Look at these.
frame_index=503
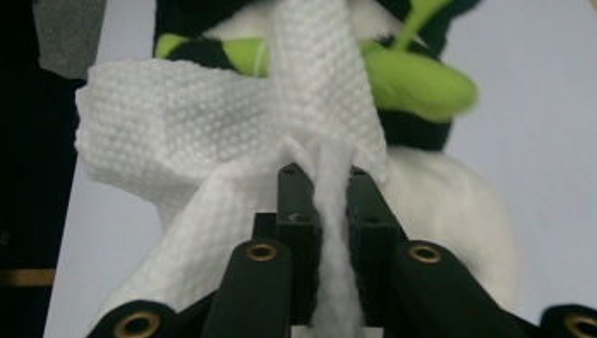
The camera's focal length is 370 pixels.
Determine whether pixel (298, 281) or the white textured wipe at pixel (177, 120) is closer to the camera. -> pixel (298, 281)
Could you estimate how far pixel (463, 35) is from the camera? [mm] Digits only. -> 359
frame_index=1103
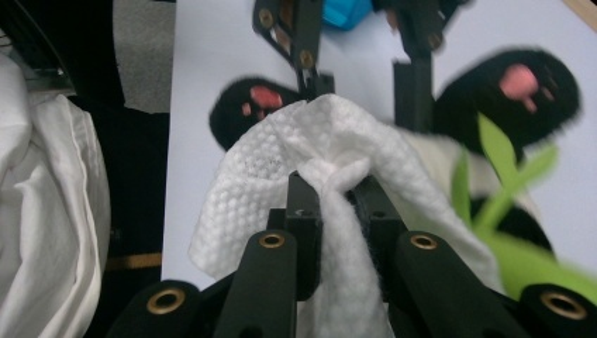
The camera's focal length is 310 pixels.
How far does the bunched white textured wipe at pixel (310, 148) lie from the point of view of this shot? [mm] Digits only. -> 109
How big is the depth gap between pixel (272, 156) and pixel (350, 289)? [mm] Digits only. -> 43
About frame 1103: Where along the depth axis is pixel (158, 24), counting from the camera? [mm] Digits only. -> 1405
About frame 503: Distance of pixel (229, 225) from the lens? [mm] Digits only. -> 97
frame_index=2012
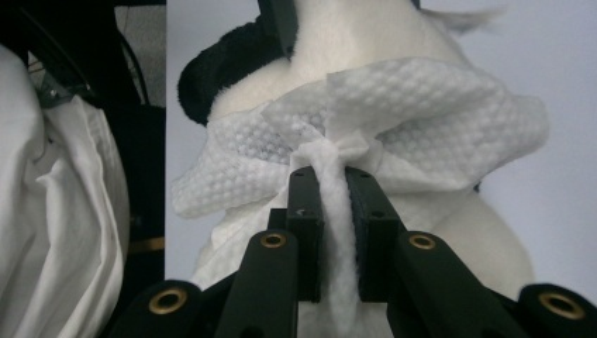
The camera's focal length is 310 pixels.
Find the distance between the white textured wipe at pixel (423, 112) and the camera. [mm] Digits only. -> 96
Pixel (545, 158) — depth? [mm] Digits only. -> 216
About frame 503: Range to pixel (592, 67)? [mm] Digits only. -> 375
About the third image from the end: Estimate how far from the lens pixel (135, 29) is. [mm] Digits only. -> 272
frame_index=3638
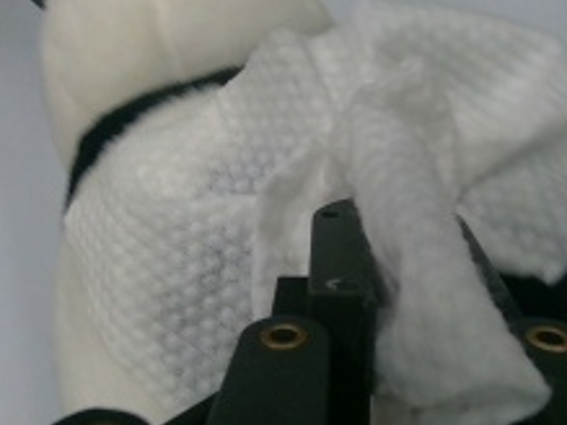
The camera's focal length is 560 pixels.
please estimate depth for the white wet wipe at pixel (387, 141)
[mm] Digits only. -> 96
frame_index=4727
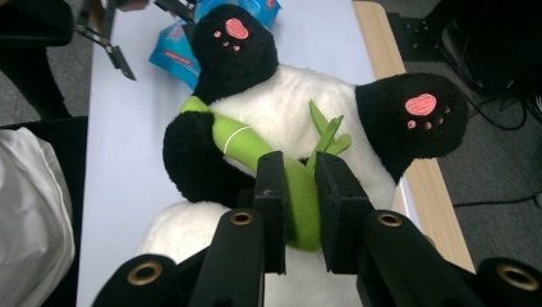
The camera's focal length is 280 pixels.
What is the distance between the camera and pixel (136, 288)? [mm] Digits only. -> 51
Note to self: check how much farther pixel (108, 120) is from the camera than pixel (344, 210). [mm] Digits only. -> 353
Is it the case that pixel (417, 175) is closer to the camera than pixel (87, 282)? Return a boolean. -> false
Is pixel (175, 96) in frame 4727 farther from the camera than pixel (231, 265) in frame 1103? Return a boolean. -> true
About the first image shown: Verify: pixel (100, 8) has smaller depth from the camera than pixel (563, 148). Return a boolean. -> false
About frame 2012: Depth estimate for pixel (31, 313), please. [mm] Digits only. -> 223
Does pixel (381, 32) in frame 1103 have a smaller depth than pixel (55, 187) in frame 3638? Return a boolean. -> false
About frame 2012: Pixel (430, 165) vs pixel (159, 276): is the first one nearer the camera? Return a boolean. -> true
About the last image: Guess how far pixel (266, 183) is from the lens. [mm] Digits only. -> 81
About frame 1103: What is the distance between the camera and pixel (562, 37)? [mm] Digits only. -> 372
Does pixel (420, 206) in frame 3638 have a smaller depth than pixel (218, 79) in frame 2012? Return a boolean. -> true
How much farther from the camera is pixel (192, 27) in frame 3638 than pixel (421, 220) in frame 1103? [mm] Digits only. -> 72
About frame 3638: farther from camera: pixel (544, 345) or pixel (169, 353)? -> pixel (169, 353)
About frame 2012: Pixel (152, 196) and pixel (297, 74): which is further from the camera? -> pixel (152, 196)
